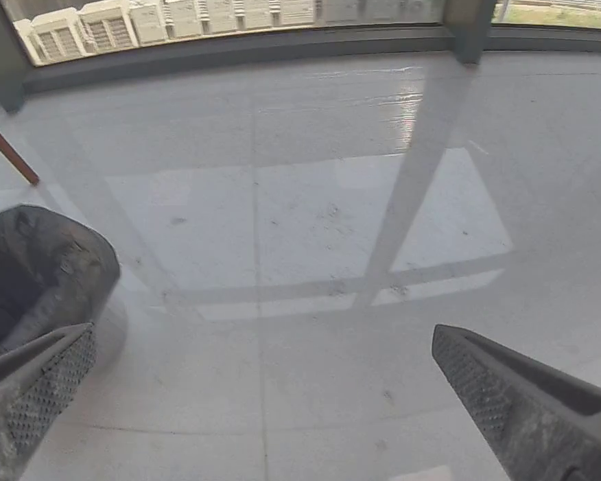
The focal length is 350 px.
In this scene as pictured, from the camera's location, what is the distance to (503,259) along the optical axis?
25.81 inches

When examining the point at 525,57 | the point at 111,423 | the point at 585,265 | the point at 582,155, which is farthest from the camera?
the point at 525,57

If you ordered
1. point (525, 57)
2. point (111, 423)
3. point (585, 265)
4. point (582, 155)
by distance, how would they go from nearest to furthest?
point (111, 423), point (585, 265), point (582, 155), point (525, 57)

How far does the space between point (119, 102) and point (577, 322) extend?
4.015 feet

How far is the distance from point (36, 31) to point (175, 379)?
3.637 ft

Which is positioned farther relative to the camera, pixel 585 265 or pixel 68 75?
pixel 68 75

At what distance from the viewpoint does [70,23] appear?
0.820m

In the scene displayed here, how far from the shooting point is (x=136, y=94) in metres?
0.904

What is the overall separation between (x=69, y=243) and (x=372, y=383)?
48.5 centimetres

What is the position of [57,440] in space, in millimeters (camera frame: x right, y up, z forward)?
(-389, -354, 492)

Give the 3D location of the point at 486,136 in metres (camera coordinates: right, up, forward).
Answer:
(0.472, 0.240, 0.811)

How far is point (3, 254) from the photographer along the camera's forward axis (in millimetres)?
447

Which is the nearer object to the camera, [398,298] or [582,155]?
[398,298]

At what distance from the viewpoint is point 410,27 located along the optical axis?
97.9 cm

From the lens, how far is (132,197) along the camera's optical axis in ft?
2.395

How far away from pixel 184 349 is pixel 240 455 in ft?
0.625

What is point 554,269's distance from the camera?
25.27 inches

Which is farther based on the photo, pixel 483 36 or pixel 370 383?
pixel 483 36

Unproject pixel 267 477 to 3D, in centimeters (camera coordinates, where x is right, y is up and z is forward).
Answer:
(-4.1, -35.4, 49.4)

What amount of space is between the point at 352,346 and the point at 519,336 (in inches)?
11.81

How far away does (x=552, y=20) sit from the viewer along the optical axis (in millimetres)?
995

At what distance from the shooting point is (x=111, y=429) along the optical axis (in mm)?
511

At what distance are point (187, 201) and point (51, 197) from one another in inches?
14.01
